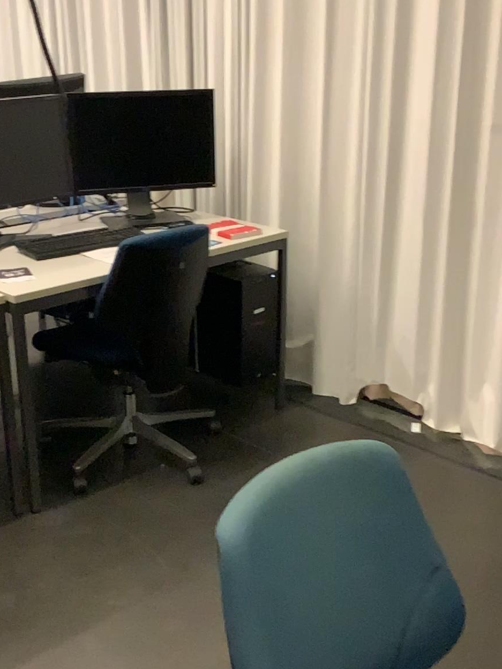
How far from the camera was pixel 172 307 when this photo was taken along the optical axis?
298 cm

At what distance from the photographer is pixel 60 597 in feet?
8.20

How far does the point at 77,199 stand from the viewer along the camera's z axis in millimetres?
3411

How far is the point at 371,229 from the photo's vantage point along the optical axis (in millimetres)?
3449

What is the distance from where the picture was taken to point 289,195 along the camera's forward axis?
3746 millimetres

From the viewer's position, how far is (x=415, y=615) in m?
1.27

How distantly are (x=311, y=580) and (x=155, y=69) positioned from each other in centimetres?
332

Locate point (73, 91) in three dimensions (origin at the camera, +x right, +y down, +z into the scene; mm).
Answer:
(-652, -891, 3395)

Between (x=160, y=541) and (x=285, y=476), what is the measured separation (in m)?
1.73

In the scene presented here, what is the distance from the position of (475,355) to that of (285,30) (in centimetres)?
143

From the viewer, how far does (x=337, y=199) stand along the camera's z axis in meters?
3.58

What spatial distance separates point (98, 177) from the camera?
347 cm

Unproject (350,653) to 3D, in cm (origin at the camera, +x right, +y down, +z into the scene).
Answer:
(13, 41, 118)

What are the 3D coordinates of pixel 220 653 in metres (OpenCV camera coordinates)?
(-0.08, 0.80, 2.29)

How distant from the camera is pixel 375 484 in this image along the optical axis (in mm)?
1260

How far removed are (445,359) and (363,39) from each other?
1171 mm

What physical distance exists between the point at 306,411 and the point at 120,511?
3.38 feet
